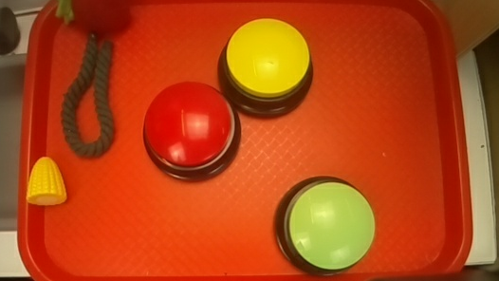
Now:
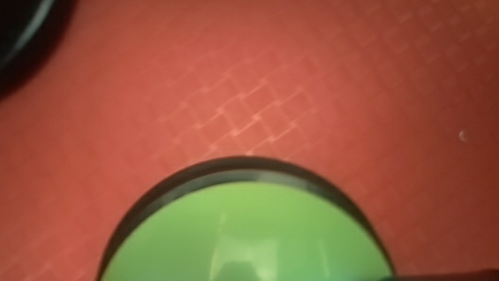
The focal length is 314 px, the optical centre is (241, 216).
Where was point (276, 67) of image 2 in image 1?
[315, 145]
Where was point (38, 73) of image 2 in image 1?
[233, 161]
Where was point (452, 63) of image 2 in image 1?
[376, 128]
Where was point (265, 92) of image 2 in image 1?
[313, 154]
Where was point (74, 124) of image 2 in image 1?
[250, 177]
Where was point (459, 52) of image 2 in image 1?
[378, 123]
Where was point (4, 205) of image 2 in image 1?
[230, 210]
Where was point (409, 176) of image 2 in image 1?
[368, 172]
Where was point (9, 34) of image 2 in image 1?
[230, 151]
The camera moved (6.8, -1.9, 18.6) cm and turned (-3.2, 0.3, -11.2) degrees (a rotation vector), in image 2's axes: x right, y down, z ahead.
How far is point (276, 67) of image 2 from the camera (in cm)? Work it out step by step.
Match in image 1: (315, 145)
Lens distortion: small
Corrected for the turn = (315, 145) rotated by (3.2, -0.3, 11.2) degrees = (328, 142)
Parallax in y = 142 - 67 = 75 px
Pixels from centre = 142 - 216 = -74 px
Depth = (focal length × move down - pixels from centre × move ahead) / parallax = (314 × (-1.9) - (-74) × 18.6) / 75 = (-596.6 - (-1376.4)) / 75 = 779.8 / 75 = 10.4 cm
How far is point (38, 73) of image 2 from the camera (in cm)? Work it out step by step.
Match in image 1: (233, 161)
Lens distortion: too large to triangulate
Depth ≈ 9.6 cm
